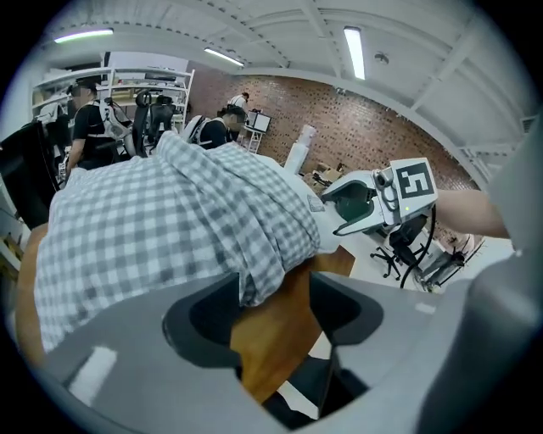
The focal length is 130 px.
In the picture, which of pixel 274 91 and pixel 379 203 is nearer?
pixel 379 203

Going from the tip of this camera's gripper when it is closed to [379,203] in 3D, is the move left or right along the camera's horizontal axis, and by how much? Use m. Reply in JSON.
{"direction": "right", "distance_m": 0.176}

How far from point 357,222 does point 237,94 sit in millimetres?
4876

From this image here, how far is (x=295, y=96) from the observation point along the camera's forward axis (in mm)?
2561

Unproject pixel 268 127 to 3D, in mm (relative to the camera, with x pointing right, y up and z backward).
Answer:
(-102, 2262, -3128)

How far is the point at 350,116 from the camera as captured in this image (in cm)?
222.1

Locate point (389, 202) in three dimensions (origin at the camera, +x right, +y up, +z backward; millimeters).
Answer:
(197, 15, -172)

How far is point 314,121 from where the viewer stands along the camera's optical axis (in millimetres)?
2601

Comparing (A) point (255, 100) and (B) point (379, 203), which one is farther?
(A) point (255, 100)

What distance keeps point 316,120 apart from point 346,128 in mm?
705

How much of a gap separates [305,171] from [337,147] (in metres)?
0.94

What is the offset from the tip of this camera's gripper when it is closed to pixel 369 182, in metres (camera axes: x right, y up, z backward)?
(0.171, 0.106, -0.093)

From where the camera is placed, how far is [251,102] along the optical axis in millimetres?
3080

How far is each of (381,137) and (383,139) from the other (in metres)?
0.07

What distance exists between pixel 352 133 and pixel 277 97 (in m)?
2.11

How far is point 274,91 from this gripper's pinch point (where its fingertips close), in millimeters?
4201

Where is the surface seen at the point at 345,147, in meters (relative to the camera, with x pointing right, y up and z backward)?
(1.645, 1.423, -2.498)

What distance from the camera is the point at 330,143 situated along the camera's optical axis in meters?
2.61

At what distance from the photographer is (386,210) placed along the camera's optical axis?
0.18 m

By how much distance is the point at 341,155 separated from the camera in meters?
2.58

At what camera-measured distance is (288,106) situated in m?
2.72

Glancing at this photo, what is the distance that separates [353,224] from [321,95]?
3.62 metres

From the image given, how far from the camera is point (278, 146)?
10.385 ft

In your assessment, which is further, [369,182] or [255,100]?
[255,100]
